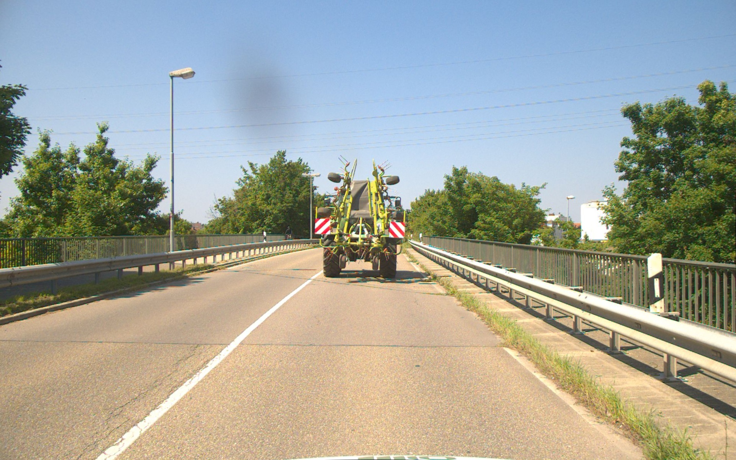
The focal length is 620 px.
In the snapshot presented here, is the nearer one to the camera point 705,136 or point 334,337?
point 334,337

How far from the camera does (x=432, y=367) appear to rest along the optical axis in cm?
706

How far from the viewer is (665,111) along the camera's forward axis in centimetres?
3273

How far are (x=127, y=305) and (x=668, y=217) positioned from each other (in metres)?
25.5

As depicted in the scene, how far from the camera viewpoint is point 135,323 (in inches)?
389

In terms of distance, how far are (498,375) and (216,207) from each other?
219 feet

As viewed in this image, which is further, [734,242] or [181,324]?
[734,242]

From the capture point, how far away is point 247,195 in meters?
70.8

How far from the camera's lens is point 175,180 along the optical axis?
67.9ft

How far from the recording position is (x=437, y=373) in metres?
6.72

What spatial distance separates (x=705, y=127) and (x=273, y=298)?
26256 millimetres

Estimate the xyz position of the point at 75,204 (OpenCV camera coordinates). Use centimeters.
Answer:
(-1446, -101, 3000)

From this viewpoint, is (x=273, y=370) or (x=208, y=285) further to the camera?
(x=208, y=285)

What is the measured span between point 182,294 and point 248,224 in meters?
51.1

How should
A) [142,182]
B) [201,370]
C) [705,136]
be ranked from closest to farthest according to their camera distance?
1. [201,370]
2. [705,136]
3. [142,182]

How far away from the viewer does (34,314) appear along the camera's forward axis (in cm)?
1050

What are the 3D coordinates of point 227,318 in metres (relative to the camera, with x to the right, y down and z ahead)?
(-2.48, 1.49, 10.47)

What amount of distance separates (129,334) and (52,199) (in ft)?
90.5

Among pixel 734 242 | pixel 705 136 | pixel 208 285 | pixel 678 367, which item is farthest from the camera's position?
pixel 705 136

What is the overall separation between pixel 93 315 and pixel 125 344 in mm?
3107

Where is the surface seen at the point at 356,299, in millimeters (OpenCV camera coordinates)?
(-372, 1525, 13416)

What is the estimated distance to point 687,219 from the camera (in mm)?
28981

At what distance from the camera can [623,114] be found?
34368mm
